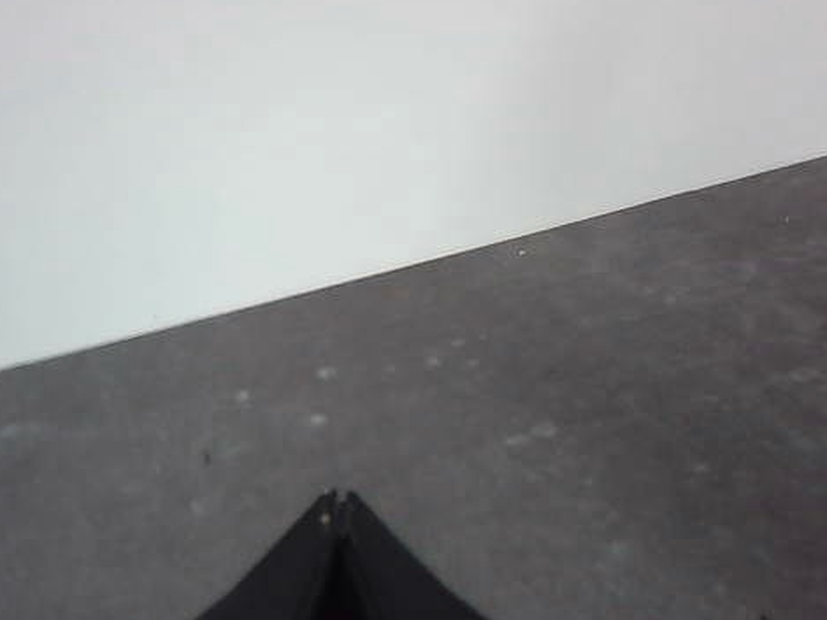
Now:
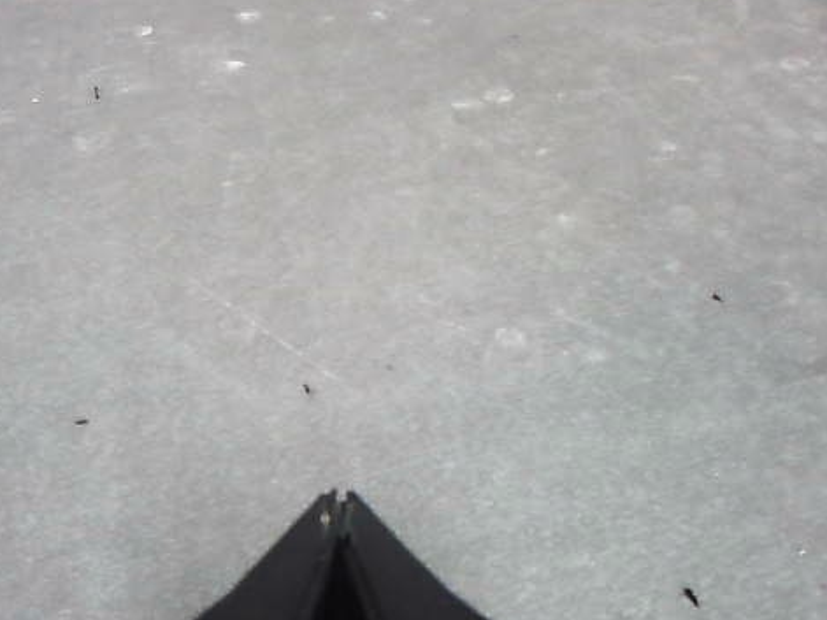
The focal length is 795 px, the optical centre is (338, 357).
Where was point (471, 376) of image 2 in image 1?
out of view
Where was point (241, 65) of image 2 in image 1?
[324, 421]
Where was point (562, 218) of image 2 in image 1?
[616, 548]
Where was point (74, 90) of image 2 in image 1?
[190, 458]
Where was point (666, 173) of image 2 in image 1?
[702, 495]
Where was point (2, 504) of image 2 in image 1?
out of view
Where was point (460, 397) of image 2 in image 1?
out of view
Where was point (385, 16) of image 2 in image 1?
[440, 362]
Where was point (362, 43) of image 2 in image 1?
[423, 389]
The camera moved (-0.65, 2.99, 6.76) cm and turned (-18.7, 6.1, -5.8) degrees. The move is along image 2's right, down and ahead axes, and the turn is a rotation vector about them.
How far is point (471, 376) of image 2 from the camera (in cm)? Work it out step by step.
In image 1: out of view, so can't triangulate
Depth ≈ 25.9 cm
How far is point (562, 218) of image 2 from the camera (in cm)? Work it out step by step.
In image 1: (616, 548)
Lens distortion: small
Without the rotation = (616, 548) rotated by (18.7, -6.1, 5.8) degrees = (511, 305)
Shift in y = 305 - 218 = 87 px
Pixels from centre = 305 - 357 = -52 px
Depth = (focal length * move down - pixels from centre * move ahead) / shift = (795 * 2.99 - (-52) * 6.76) / 87 = (2377.05 - (-351.52)) / 87 = 2728.57 / 87 = 31.4 cm
